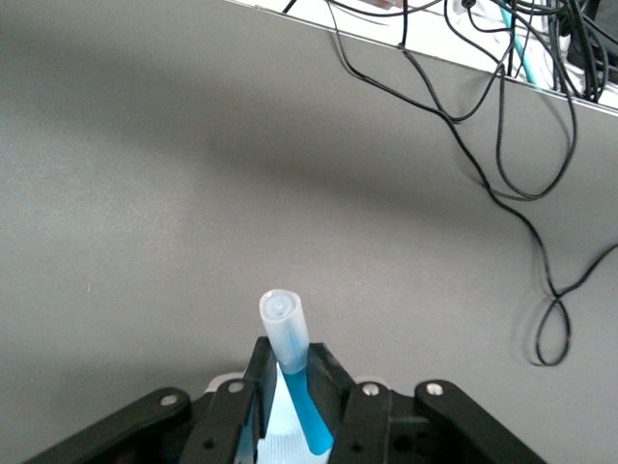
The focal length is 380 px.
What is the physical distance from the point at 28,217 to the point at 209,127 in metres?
0.19

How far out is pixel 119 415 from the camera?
10.5cm

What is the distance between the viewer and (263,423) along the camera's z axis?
131 millimetres

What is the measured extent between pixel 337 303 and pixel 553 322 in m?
0.23

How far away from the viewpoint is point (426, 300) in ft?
1.26

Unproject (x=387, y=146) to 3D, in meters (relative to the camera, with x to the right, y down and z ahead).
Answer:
(0.083, -0.095, 0.408)

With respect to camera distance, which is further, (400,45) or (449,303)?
(400,45)

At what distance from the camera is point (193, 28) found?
16.05 inches

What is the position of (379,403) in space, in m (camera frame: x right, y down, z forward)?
(0.020, 0.049, 0.107)

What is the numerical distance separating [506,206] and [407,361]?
199mm

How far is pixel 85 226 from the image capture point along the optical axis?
0.36 metres

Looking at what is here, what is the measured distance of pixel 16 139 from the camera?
14.41 inches

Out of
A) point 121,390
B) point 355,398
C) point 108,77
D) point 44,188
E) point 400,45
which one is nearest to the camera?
point 355,398

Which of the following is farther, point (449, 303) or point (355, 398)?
point (449, 303)

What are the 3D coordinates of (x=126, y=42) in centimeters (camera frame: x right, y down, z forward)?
(-19.9, -20.5, 39.6)

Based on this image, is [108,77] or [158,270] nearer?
[158,270]

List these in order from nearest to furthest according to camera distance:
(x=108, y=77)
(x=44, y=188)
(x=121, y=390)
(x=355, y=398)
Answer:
(x=355, y=398), (x=121, y=390), (x=44, y=188), (x=108, y=77)

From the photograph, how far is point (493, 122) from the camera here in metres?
0.43

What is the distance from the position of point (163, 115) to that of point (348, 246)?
235mm

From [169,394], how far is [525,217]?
1.353 ft

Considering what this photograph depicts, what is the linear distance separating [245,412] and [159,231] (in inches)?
11.60

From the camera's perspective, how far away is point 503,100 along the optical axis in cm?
43.4

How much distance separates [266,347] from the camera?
0.496 feet
